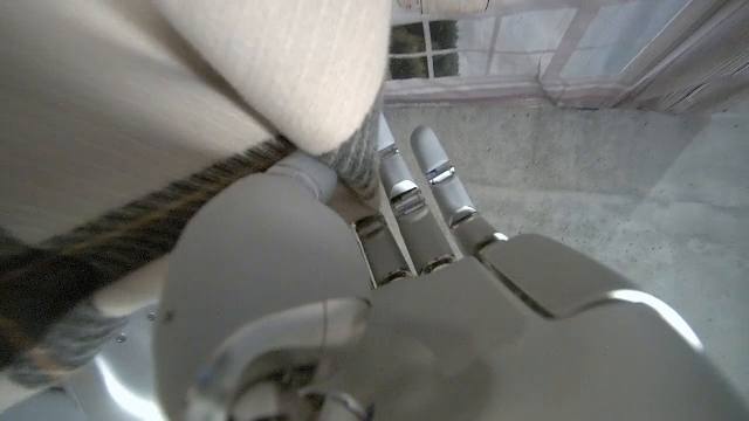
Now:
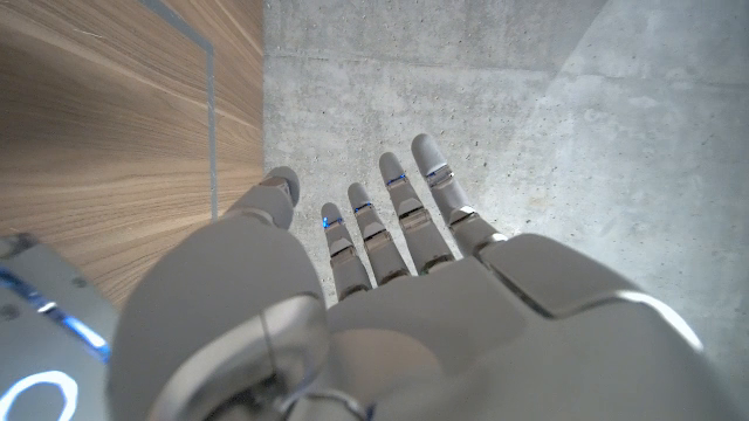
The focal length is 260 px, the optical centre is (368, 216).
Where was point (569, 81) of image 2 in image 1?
[660, 207]
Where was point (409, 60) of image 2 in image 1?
[476, 180]
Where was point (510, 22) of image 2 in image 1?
[581, 151]
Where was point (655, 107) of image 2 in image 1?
out of view
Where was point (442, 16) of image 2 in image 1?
[509, 146]
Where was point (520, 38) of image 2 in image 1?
[592, 164]
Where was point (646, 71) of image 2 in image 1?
out of view
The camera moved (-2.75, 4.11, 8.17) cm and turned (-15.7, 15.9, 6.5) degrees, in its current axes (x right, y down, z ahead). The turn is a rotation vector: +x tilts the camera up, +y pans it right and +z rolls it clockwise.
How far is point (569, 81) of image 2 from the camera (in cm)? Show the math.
In image 1: (660, 207)
Lens distortion: small, but non-square pixels can throw off triangulation
Estimated depth ≈ 67.4 cm
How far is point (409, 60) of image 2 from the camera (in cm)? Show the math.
In image 1: (476, 180)
Lens distortion: small, but non-square pixels can throw off triangulation
Estimated depth ≈ 66.1 cm
